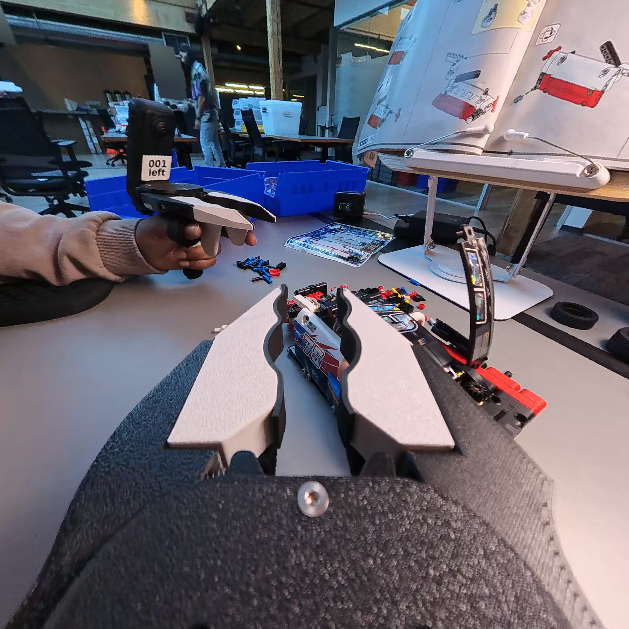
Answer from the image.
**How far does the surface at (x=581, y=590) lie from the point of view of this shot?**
5.3 in

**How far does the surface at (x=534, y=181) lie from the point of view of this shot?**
11.3 in

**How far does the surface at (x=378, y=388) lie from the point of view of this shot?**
3.0 in

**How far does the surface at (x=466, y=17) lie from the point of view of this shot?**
11.9 in

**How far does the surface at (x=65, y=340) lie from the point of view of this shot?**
11.0 in

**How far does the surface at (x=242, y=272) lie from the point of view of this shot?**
16.6 in

